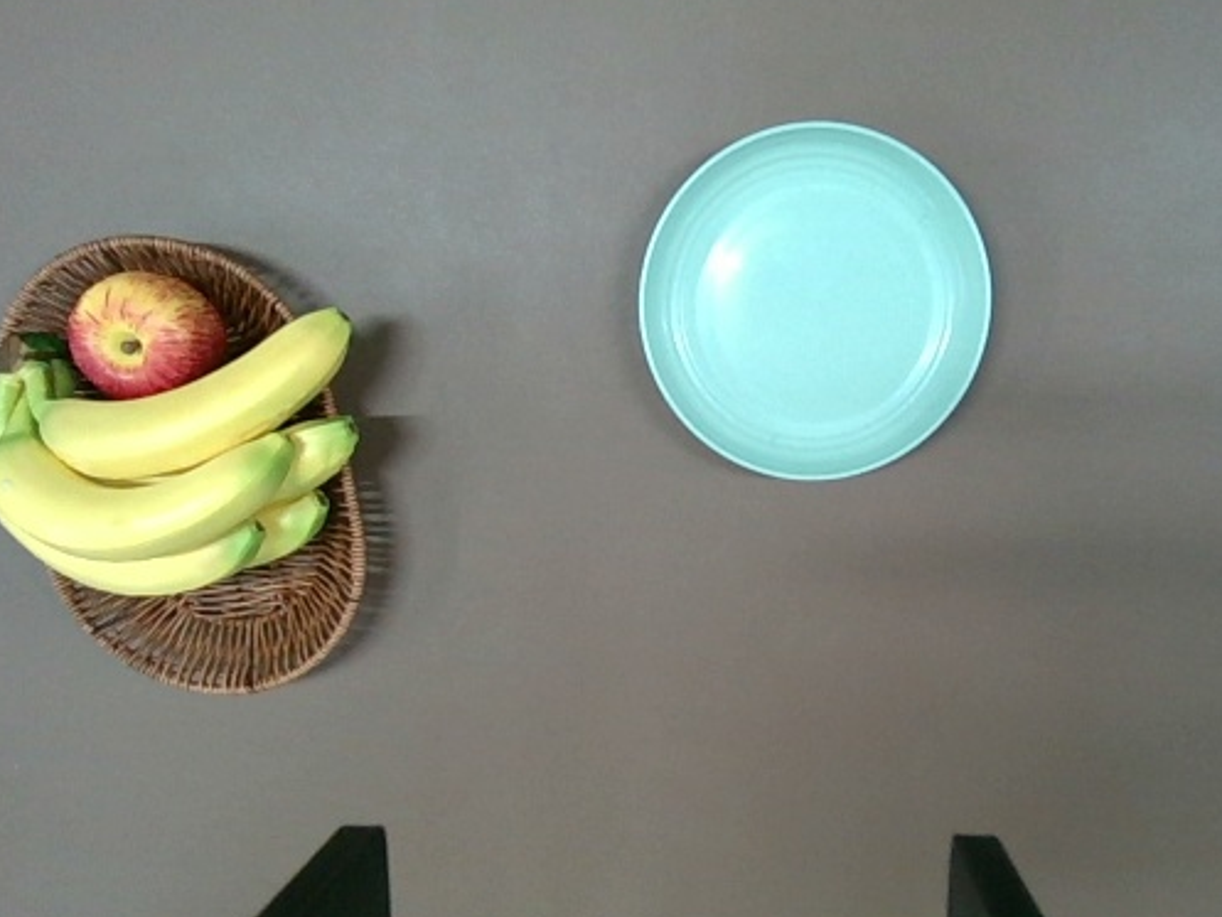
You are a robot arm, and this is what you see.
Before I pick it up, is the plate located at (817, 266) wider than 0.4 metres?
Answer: No.
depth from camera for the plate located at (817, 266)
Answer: Around 0.553 metres.
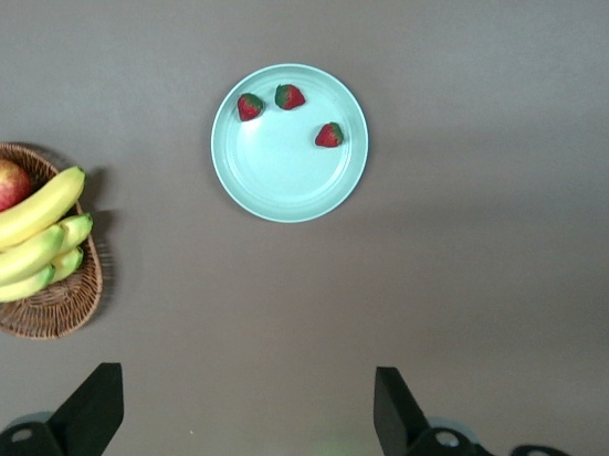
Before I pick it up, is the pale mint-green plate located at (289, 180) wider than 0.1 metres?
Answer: Yes.
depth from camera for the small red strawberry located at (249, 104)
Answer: Around 0.523 metres.
